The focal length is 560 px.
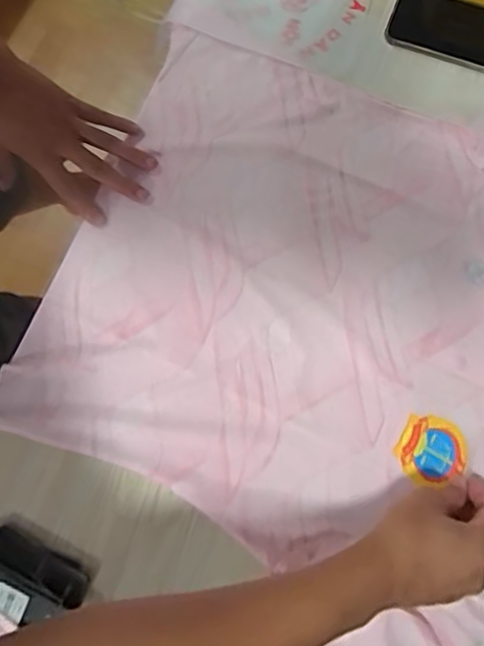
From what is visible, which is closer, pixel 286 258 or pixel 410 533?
pixel 410 533

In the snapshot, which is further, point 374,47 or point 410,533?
point 374,47

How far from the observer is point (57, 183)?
589mm

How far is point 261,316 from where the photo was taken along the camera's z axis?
585mm

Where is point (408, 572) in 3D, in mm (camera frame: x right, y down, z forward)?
(127, 175, 455)

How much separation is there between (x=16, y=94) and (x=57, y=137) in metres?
0.06

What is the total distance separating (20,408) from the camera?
61.6cm

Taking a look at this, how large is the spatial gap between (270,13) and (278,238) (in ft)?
0.88

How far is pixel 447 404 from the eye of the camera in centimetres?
55.9

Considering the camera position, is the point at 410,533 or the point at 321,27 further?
the point at 321,27

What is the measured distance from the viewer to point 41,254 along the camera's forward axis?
55.18 inches

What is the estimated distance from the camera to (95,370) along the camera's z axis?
61.0 centimetres

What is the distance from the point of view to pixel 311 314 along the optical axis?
0.58 m

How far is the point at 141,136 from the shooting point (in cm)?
61.6

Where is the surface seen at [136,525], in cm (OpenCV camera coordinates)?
(-8.9, 17.3, 60.9)

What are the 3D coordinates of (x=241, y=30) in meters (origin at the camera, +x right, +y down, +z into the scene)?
(-0.006, -0.340, 0.599)

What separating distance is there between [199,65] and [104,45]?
98.4 cm

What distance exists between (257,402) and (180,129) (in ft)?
0.99

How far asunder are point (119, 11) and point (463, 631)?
4.978 ft

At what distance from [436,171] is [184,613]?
1.420 ft

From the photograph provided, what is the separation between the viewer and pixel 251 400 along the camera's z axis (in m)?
0.59
